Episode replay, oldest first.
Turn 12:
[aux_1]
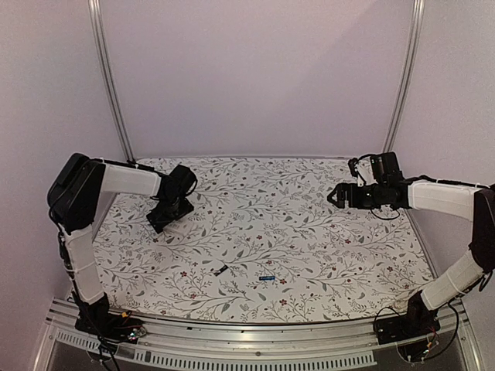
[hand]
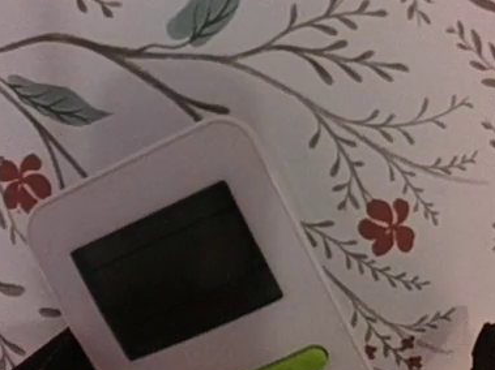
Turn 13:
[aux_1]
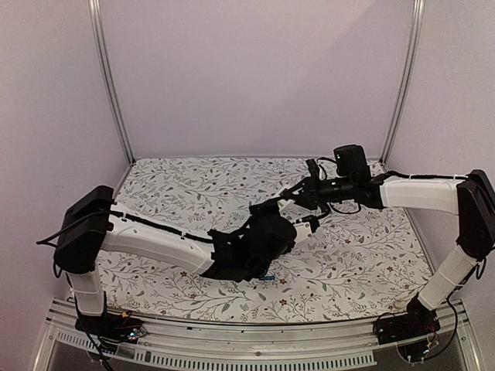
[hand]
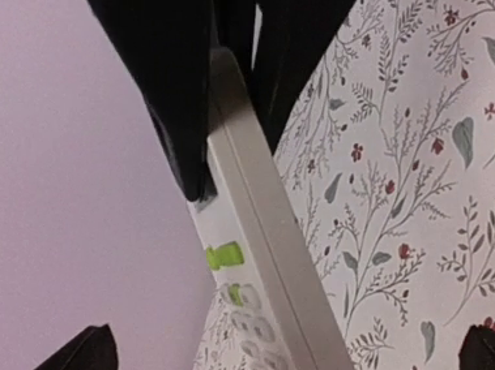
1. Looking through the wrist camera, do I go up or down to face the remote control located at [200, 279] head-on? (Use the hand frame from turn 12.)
Judging by the wrist camera, the tool tip reaches alignment with the remote control located at [200, 279] by moving up.
